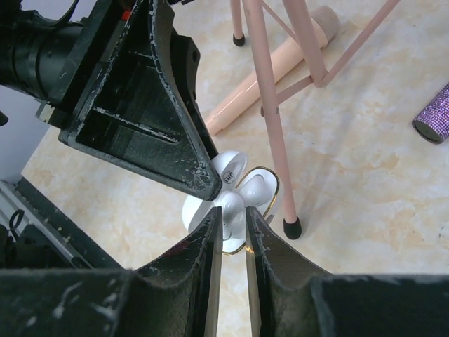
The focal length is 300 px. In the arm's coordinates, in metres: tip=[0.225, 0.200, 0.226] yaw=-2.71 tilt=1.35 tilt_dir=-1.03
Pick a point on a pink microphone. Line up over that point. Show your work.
Pink microphone: pixel (286, 56)
Where the gripper would land: (322, 270)
Offset right in the picture ≈ -0.008 m
Offset up in the picture ≈ 0.272 m
Picture right, in the arm's axes = (cos(yaw), sin(yaw)) = (cos(-2.71), sin(-2.71)) = (-0.908, -0.418)
Picture up, in the arm's axes = (-sin(yaw), cos(yaw)) = (0.418, -0.908)
Move = offset right · picture right + offset up · picture up = -0.008 · (-0.908, -0.418) + 0.272 · (0.418, -0.908) = (0.121, -0.244) m
Goal = tip + move = (0.225, 0.200) + (0.121, -0.244) = (0.346, -0.044) m
Length of the move = √(0.121² + (-0.244)²) = 0.272 m
Lined up before the move (within 0.02 m)? 0.272 ≥ 0.02, so no
